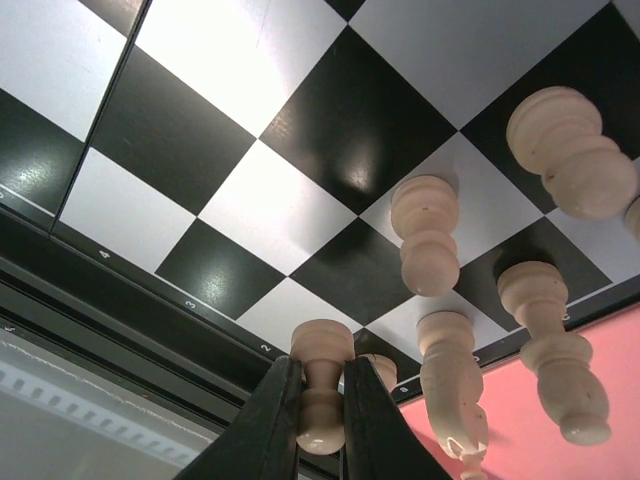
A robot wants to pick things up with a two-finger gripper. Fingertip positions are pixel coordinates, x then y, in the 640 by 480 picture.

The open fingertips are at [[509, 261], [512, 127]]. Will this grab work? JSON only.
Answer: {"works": false, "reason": "slips"}

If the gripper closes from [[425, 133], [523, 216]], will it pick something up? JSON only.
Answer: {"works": false, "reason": "slips"}

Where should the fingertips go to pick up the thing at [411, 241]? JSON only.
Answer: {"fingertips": [[387, 251], [457, 174]]}

